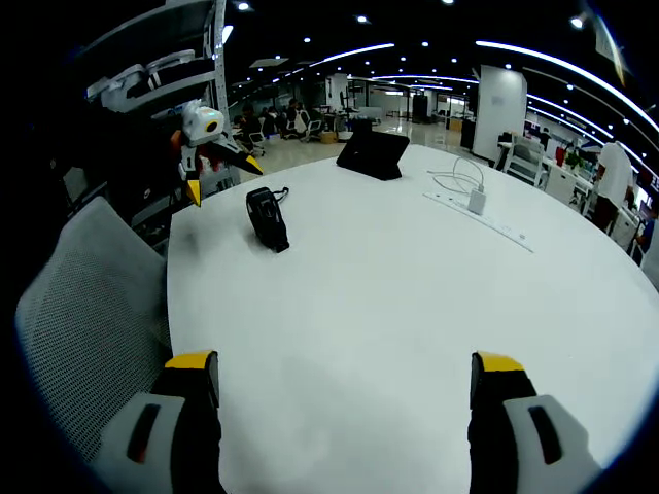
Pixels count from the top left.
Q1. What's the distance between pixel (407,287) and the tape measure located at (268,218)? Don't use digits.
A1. twenty-three centimetres

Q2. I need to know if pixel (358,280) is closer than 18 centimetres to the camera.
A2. no

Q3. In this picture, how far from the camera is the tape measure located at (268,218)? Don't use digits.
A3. thirty-three centimetres

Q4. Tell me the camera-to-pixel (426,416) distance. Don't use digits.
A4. fifteen centimetres

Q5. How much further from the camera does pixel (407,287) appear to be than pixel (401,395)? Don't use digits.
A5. eleven centimetres

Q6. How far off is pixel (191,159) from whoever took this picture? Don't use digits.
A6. thirty centimetres

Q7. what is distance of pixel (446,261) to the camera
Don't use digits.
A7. thirty-one centimetres

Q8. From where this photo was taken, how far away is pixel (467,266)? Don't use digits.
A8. thirty centimetres

